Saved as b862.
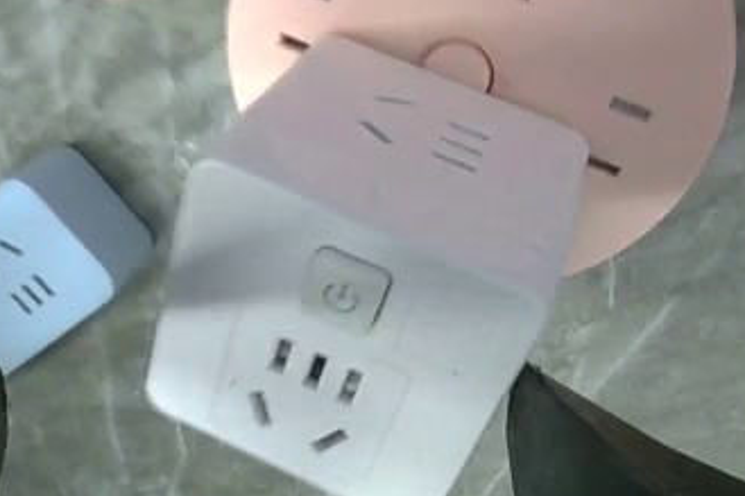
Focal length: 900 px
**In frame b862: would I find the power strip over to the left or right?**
left

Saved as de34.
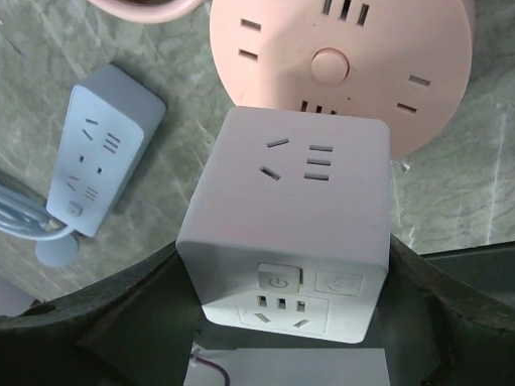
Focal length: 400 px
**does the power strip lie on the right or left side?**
left

